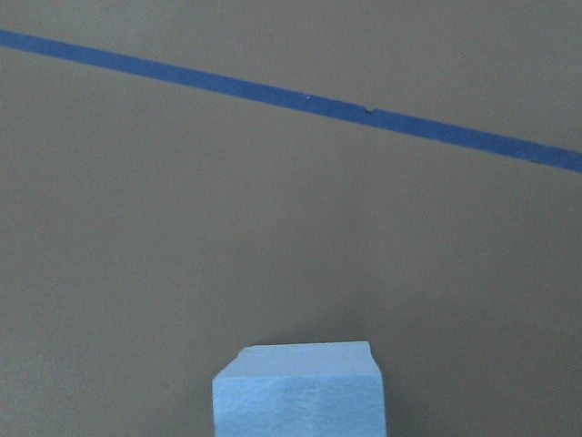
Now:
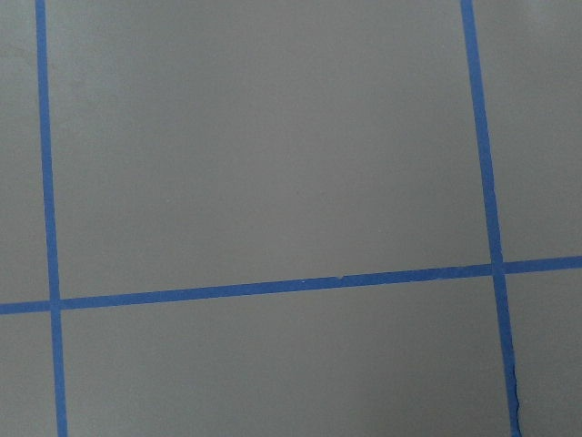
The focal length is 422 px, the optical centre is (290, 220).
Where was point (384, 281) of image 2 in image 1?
[435, 136]
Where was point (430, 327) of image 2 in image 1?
[486, 230]
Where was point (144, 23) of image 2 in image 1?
out of view
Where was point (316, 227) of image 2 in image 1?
[359, 24]
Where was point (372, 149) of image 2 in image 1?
out of view
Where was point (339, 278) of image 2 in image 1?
[366, 110]
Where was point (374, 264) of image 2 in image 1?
[428, 105]
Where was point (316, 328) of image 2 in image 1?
[303, 174]
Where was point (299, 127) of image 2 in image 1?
out of view
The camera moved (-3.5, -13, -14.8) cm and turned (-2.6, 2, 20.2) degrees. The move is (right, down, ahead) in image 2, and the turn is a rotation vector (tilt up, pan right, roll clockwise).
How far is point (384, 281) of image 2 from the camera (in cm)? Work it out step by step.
Match in image 1: (435, 136)
Lens distortion: small
With the camera's turn undone = (435, 136) rotated by (2.6, -2, -20.2) degrees = (380, 75)
Shift in y = 75 - 281 = -206 px
Pixels from centre = 75 - 220 = -145 px
Depth = (focal length * move down - pixels from centre * move ahead) / shift = (422 * (-13) - (-145) * (-14.8)) / (-206) = (-5486 - 2146) / (-206) = -7632 / (-206) = 37.0 cm
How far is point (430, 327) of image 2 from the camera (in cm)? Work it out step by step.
Match in image 1: (486, 230)
Lens distortion: small
With the camera's turn undone = (486, 230) rotated by (2.6, -2, -20.2) degrees = (458, 146)
Shift in y = 146 - 327 = -181 px
Pixels from centre = 146 - 220 = -74 px
Depth = (focal length * move down - pixels from centre * move ahead) / shift = (422 * (-13) - (-74) * (-14.8)) / (-181) = (-5486 - 1095.2) / (-181) = -6581.2 / (-181) = 36.4 cm
